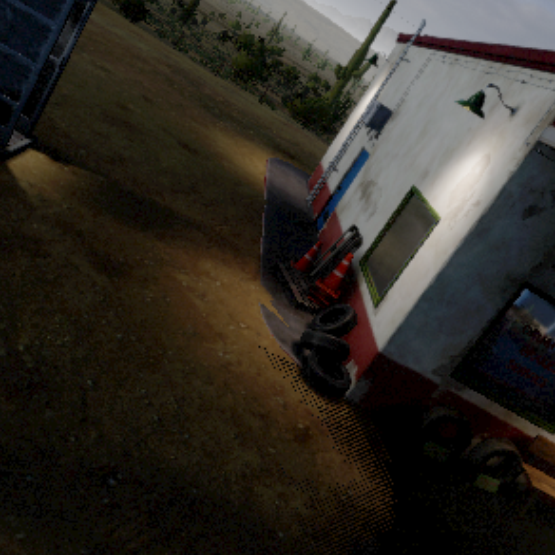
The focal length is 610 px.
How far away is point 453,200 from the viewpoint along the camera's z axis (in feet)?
26.7

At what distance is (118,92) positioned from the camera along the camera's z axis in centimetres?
1490

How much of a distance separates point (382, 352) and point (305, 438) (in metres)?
1.75

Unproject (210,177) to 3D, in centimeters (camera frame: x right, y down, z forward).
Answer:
(-147, -225, 1315)

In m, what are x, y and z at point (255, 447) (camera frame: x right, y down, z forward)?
(-0.21, 1.64, 6.25)

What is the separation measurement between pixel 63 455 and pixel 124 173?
6.52 metres

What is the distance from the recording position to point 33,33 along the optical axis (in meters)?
7.59

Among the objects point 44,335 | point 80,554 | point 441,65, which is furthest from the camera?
point 441,65

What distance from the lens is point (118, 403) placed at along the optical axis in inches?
222

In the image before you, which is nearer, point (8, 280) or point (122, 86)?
point (8, 280)

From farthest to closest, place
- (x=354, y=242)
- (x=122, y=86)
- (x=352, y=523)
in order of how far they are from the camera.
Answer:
(x=122, y=86)
(x=354, y=242)
(x=352, y=523)

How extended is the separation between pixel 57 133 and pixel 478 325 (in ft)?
24.2

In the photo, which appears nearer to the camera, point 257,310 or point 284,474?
point 284,474

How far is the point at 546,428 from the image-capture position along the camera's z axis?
8.42m

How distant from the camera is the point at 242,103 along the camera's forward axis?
2477 centimetres

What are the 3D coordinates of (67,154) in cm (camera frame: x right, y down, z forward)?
(-339, -202, 966)

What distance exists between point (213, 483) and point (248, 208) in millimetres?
8041

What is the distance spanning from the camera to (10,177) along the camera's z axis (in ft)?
26.1

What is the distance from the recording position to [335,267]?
994 centimetres

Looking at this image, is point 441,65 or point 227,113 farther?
point 227,113

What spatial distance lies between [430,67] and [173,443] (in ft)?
32.2

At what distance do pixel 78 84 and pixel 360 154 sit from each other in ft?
22.2

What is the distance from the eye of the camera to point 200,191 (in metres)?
11.9
